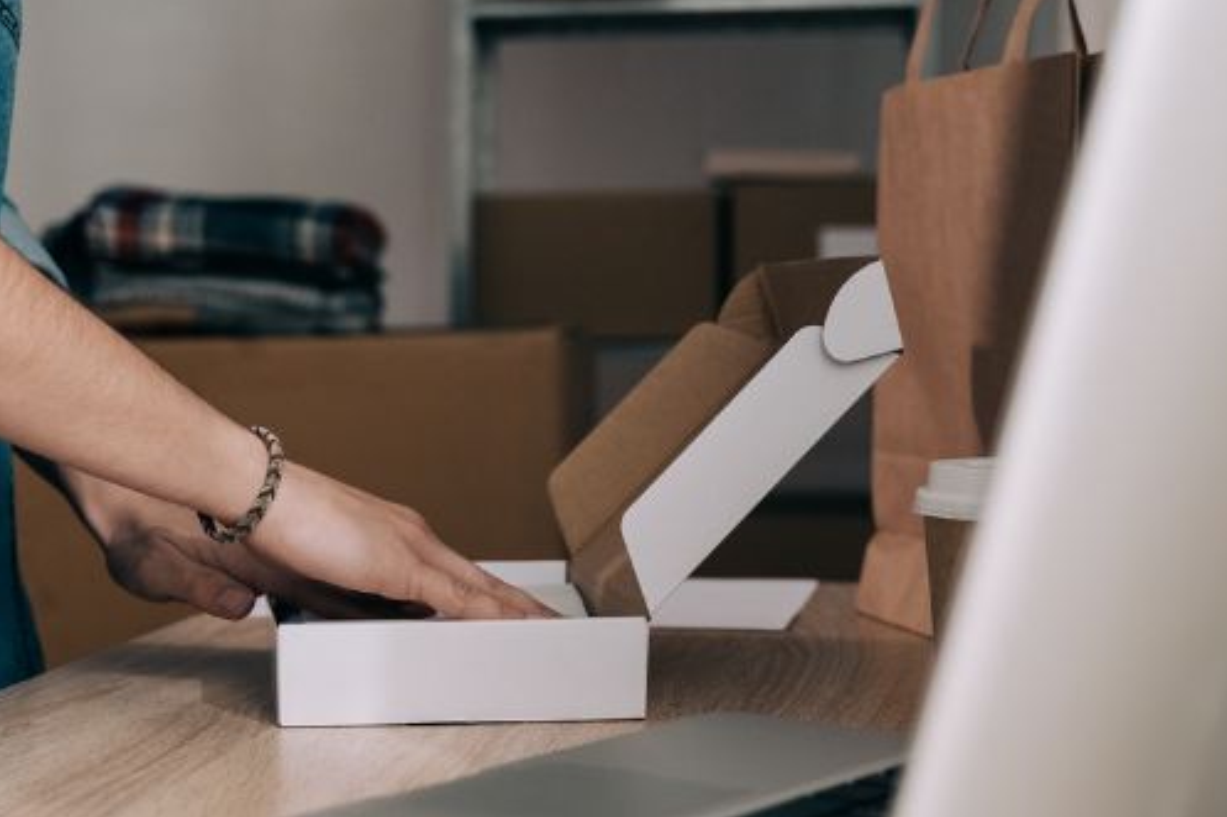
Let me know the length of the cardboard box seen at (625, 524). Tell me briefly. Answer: Estimated 0.39 m.
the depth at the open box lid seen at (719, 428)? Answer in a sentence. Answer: The open box lid seen at (719, 428) sits about 1.58 m away.
